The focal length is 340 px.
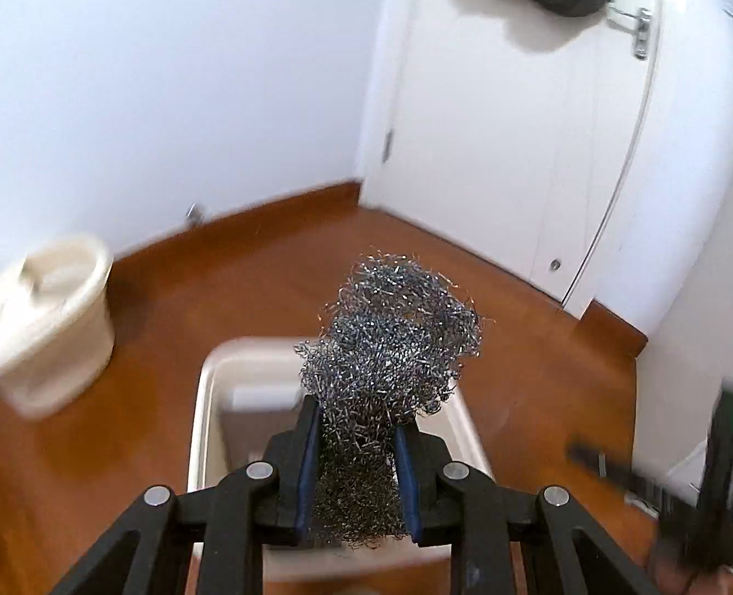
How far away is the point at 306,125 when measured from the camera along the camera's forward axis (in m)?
0.89

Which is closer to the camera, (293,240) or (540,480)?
(540,480)

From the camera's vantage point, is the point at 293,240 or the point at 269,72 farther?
the point at 293,240

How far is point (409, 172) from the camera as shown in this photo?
110.7 cm

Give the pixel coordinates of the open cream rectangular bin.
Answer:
(208, 389)

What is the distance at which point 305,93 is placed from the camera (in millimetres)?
822

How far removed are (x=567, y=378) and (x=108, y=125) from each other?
113.8 cm

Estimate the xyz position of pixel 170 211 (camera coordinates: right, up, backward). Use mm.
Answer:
(-462, 212, -688)

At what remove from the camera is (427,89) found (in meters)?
0.93

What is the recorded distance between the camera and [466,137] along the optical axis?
3.059 feet

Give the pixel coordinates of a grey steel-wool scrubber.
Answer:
(395, 334)

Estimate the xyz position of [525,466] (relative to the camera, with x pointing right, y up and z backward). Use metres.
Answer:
(0.275, -0.281, -0.475)

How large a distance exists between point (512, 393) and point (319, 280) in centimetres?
50.5

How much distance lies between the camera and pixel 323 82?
0.84 metres

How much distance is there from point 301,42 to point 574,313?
1.14 metres

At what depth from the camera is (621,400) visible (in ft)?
2.11

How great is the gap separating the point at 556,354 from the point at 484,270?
0.37m

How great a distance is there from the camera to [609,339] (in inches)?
33.46

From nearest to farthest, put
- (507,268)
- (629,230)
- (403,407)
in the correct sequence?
(403,407) < (629,230) < (507,268)
